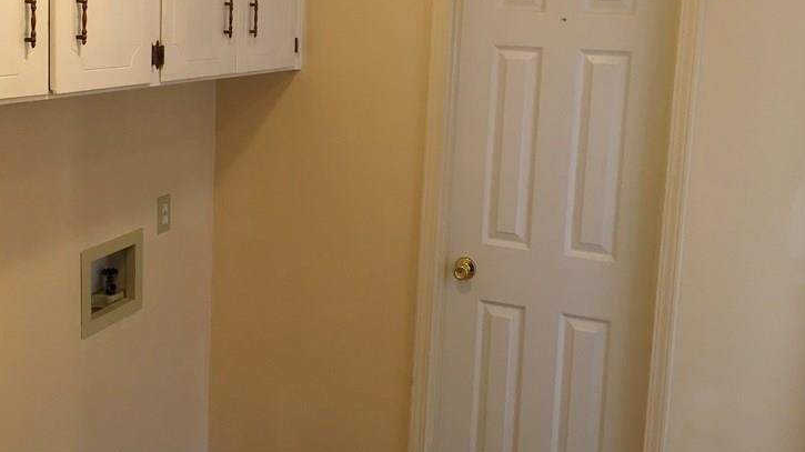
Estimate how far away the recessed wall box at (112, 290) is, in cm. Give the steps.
Edge pixels: (142, 230), (83, 337)
True size: about 35.2 cm
Apparent size = sqrt((142 - 83)^2 + (337 - 230)^2) = 122 px
Focal length: about 950 px
Distance = focal length * true size / apparent size = 950 * 35.2 / 122 = 274.1 cm
